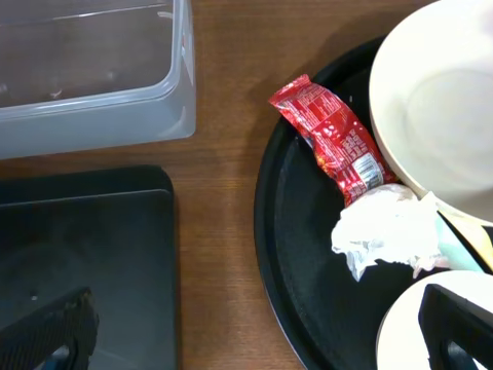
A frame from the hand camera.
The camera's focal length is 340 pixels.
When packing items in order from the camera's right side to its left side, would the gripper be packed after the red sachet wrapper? yes
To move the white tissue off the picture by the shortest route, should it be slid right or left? right
